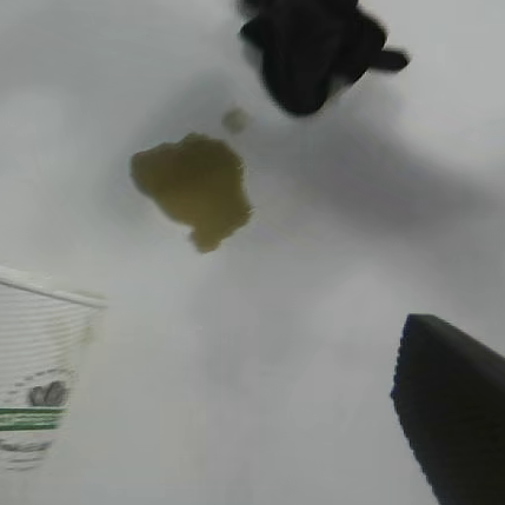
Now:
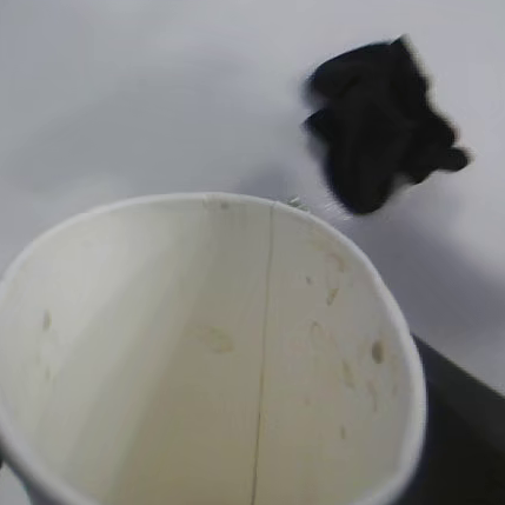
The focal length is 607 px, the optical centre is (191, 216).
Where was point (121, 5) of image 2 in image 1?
out of view
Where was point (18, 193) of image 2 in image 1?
out of view
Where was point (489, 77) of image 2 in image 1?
out of view
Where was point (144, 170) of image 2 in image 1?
[116, 47]
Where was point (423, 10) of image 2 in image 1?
out of view
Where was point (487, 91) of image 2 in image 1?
out of view
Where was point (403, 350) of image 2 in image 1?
on the gripper
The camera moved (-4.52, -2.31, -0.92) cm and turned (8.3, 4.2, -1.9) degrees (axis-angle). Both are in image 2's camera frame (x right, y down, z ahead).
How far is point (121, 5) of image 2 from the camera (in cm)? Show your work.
Same point in image 1: out of view, so can't triangulate
Depth by eye ≈ 49.4 cm
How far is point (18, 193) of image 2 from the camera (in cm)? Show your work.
Same point in image 1: out of view, so can't triangulate
Depth by eye ≈ 41.9 cm
